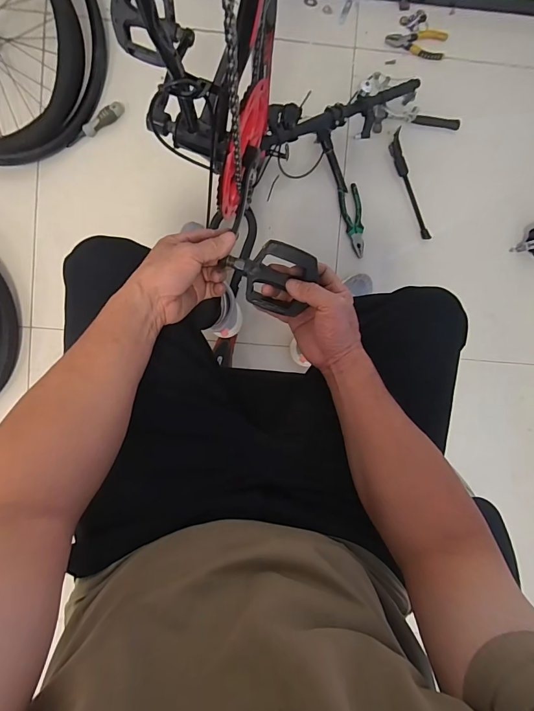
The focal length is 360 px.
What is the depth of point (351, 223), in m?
0.957
